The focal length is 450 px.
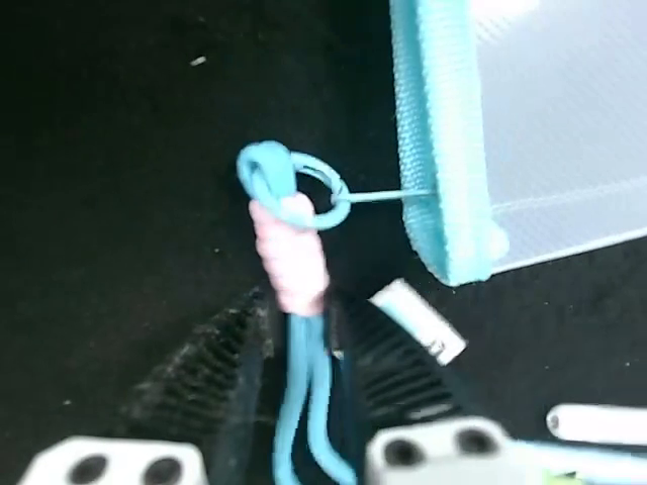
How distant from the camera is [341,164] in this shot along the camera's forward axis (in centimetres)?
13.4

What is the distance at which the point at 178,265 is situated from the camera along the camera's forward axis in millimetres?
135

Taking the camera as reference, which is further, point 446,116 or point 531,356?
point 531,356

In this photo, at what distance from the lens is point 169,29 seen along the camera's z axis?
0.12 m

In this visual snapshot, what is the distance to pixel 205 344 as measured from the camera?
0.11 meters

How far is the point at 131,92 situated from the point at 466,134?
3.44 inches

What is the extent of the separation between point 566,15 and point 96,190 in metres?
0.14

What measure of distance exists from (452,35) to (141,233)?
0.10 metres

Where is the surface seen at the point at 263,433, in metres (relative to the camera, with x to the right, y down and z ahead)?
(-0.024, 0.065, 0.155)

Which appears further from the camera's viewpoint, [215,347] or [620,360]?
[620,360]

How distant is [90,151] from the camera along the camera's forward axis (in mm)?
123

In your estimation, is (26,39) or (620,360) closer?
(26,39)

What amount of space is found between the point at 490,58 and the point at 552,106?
25 mm

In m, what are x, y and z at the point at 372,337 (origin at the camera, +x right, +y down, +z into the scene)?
(0.010, 0.023, 0.110)

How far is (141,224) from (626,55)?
15.2 cm

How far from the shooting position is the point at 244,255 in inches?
5.42

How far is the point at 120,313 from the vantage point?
0.449ft

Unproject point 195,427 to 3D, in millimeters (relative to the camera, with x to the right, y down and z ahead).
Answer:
(-26, 35, 86)

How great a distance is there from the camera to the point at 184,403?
91 millimetres

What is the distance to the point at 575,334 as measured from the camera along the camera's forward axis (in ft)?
0.51

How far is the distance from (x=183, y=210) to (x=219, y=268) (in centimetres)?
2.0
